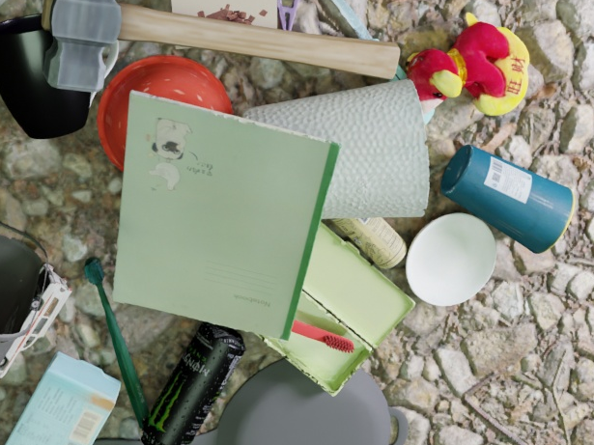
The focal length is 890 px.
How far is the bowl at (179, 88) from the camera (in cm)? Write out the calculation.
Edges: (100, 143), (220, 81)
Real size across the view: about 12.8 cm
Size in the image = sqrt((220 - 100)^2 + (143 - 81)^2) = 135 px
Depth = focal length * real size / size in the image = 890 * 12.8 / 135 = 84.4 cm
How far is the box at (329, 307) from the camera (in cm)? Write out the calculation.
Edges: (369, 261), (289, 362)
Real size across the view: about 13.3 cm
Size in the image = sqrt((369 - 289)^2 + (362 - 261)^2) = 129 px
Depth = focal length * real size / size in the image = 890 * 13.3 / 129 = 91.8 cm
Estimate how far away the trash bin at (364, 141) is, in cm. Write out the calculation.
Edges: (242, 116), (425, 116)
Real size across the view: about 17.3 cm
Size in the image = 425 - 242 = 183 px
Depth = focal length * real size / size in the image = 890 * 17.3 / 183 = 84.1 cm
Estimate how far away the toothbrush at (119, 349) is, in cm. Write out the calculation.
Edges: (89, 257), (145, 425)
Real size across the view: about 17.8 cm
Size in the image = sqrt((145 - 89)^2 + (425 - 257)^2) = 177 px
Depth = focal length * real size / size in the image = 890 * 17.8 / 177 = 89.5 cm
